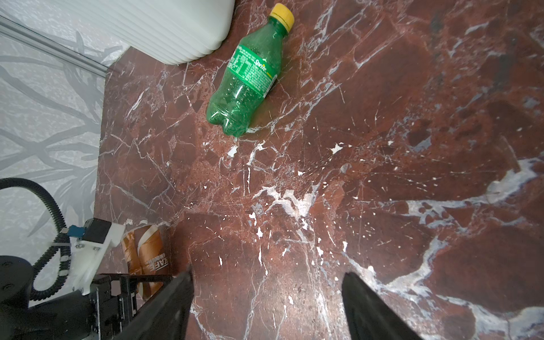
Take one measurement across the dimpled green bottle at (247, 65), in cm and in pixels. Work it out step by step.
Real size ~ 5.9 cm
Edges: (231, 57), (274, 80)
Size in the image = sqrt((274 - 231)**2 + (80 - 57)**2) = 49 px
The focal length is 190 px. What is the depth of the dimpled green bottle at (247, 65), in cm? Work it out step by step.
Distance = focal length * real size / size in the image = 190 * 5.9 / 49 = 22.9 cm
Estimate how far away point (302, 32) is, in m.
0.260
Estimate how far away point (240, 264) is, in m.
0.273
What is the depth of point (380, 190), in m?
0.193
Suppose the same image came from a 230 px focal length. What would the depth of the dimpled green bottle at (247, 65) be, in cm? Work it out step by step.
Distance = focal length * real size / size in the image = 230 * 5.9 / 49 = 27.7 cm
